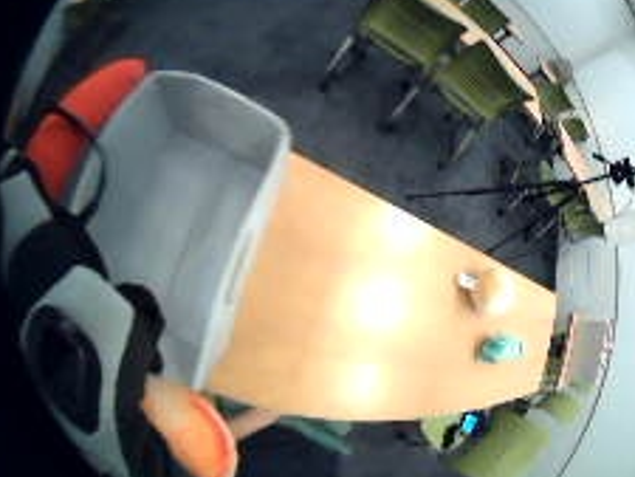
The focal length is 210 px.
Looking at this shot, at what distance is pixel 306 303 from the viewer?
0.387 metres

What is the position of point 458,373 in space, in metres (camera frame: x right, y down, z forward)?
(0.347, 0.368, 0.414)

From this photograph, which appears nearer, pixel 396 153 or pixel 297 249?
pixel 297 249

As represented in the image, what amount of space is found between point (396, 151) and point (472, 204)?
0.855m

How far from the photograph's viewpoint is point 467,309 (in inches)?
17.76

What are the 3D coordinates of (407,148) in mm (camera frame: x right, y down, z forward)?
(683, -730, 1501)

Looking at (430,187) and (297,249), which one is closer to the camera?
(297,249)

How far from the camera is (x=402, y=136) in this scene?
1.517 meters

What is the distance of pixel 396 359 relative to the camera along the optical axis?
394 millimetres

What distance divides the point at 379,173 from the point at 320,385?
1.335m

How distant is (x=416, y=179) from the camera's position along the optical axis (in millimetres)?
1442

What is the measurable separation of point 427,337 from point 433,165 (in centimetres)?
154.1

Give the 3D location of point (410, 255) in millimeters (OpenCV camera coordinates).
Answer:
(206, 39, 444)

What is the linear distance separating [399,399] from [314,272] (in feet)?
1.129

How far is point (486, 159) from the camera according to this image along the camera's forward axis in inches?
66.50

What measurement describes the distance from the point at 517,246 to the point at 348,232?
7.832 feet

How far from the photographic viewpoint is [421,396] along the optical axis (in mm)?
387

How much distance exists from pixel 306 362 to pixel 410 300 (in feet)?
0.829

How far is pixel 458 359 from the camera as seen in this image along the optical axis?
16.62 inches

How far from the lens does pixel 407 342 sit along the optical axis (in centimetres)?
40.6

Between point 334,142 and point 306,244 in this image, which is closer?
point 306,244
